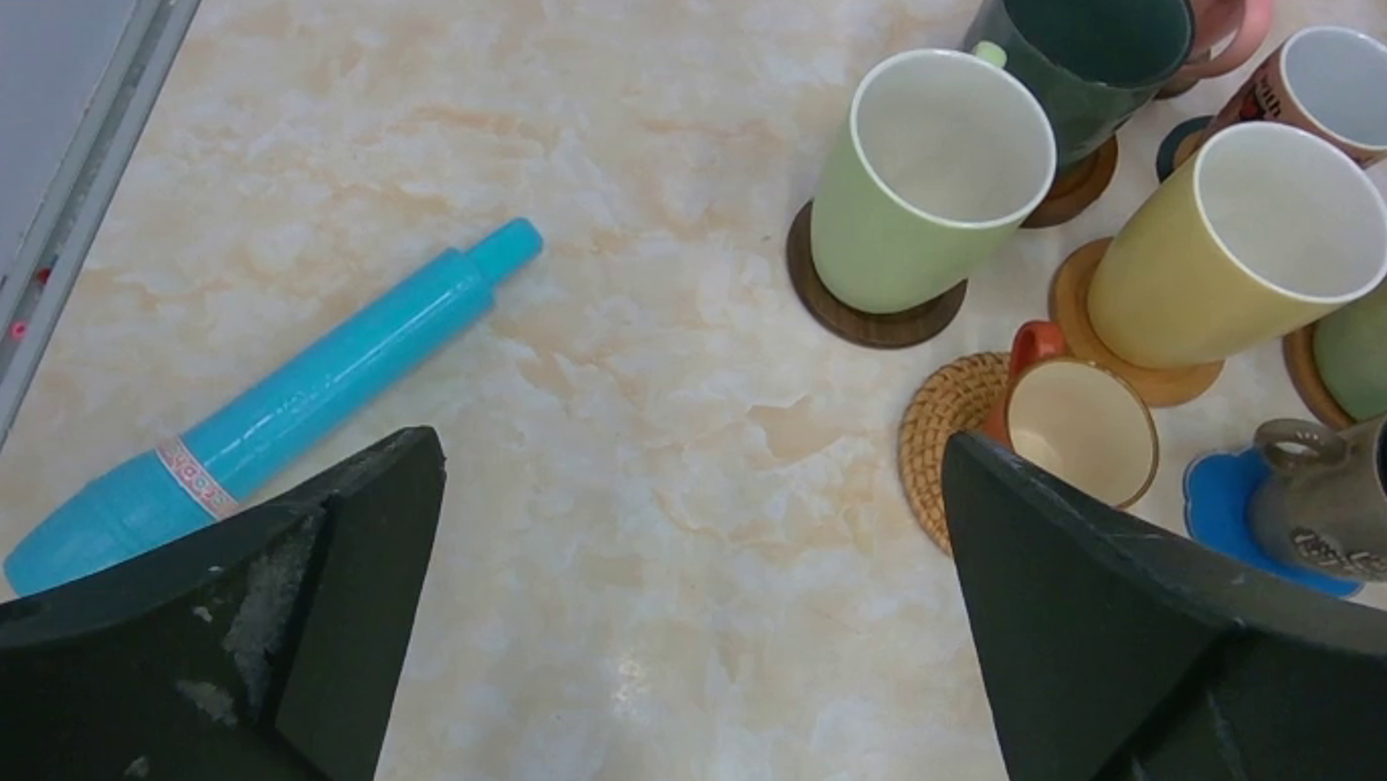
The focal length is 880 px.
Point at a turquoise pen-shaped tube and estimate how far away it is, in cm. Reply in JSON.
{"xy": [269, 413], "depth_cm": 33.7}
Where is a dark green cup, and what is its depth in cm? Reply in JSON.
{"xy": [1090, 27], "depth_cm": 42.0}
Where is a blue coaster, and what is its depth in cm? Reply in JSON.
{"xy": [1224, 500], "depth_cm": 40.1}
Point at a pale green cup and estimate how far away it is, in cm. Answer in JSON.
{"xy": [929, 168], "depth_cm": 38.7}
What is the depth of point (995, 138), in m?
0.35
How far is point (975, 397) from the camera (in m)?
0.40
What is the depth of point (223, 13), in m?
0.44
